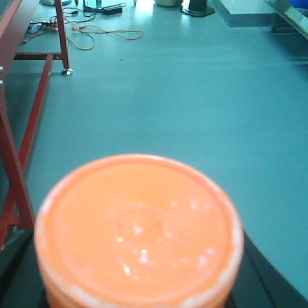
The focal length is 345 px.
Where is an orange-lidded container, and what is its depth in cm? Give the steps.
Location: (138, 234)
Endpoints: (35, 245), (243, 245)
Size in the image = 243 - 35 = 208 px
True size ≈ 5.0 cm
Depth = focal length * true size / size in the image = 345 * 5.0 / 208 = 8.3 cm
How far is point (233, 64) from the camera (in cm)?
240.0
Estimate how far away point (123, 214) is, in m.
0.09
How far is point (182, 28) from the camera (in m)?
2.83
